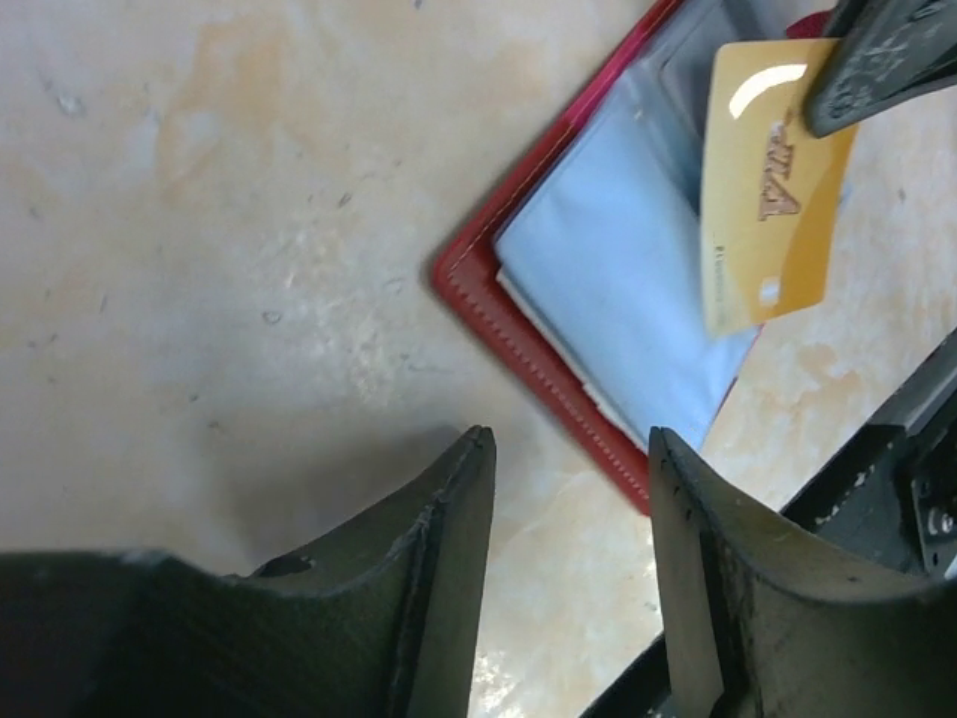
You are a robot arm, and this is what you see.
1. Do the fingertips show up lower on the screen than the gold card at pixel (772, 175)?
Yes.
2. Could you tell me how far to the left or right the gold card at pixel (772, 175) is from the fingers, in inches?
Right by 2 inches.
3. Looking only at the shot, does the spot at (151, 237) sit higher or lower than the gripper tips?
Higher.
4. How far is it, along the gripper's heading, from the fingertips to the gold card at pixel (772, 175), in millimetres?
83 millimetres.
